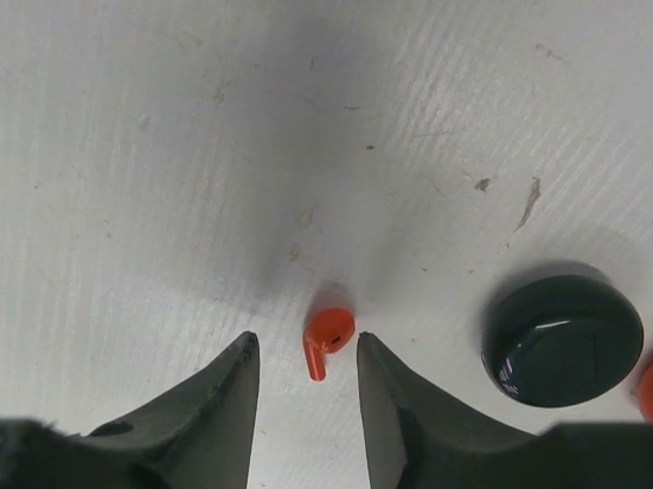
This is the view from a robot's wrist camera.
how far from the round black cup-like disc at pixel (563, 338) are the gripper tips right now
roughly 7.9 cm
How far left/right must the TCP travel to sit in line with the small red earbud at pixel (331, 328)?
0.7 cm right
